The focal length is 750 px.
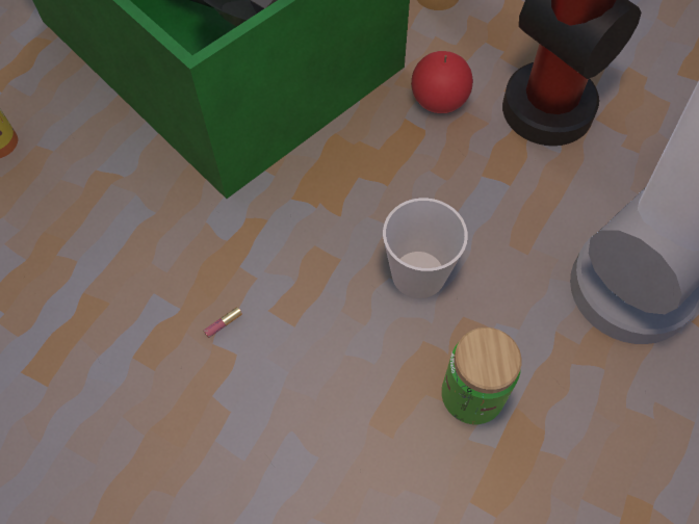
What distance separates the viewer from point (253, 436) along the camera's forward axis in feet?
2.467

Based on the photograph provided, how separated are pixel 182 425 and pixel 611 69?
0.699m

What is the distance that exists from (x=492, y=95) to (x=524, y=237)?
0.213 metres

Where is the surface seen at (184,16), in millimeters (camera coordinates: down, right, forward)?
(-337, -226, 1026)

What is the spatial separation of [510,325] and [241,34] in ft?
1.341

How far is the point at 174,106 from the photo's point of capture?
80.8cm

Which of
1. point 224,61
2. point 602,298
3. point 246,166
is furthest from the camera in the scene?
point 246,166

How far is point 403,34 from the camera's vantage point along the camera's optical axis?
92.5 centimetres

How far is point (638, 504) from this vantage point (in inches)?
28.21

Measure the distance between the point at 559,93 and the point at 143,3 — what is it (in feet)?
1.904

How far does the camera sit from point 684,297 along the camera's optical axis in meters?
0.689

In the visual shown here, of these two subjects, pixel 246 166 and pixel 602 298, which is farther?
pixel 246 166

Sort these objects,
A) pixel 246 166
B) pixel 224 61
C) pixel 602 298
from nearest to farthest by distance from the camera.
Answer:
pixel 224 61 < pixel 602 298 < pixel 246 166

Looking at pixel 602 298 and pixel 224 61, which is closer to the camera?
pixel 224 61

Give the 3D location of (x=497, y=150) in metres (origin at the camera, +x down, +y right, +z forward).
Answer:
(-0.138, 0.183, 0.918)

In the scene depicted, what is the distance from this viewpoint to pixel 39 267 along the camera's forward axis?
846 mm

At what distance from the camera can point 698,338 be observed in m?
0.797

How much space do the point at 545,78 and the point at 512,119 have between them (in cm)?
7.3

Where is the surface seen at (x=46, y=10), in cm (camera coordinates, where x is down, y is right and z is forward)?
(-32.6, -39.4, 97.3)

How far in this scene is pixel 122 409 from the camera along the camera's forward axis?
0.767 m

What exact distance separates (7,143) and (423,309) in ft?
1.777

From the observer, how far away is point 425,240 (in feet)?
2.719
